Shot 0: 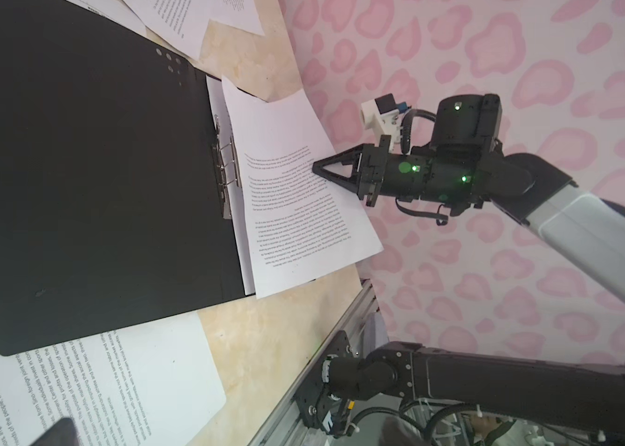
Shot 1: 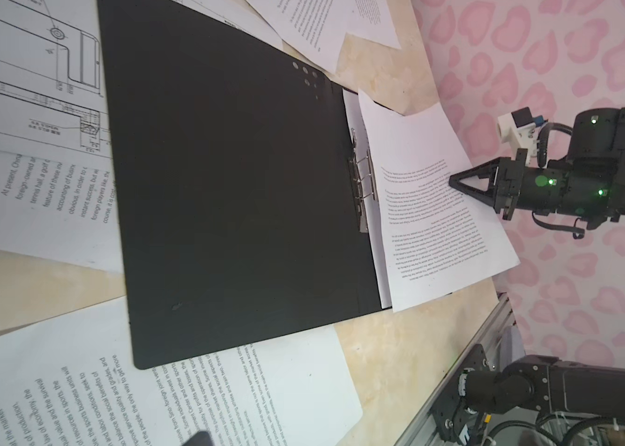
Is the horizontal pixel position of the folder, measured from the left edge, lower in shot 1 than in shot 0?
No.
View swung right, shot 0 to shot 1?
No.
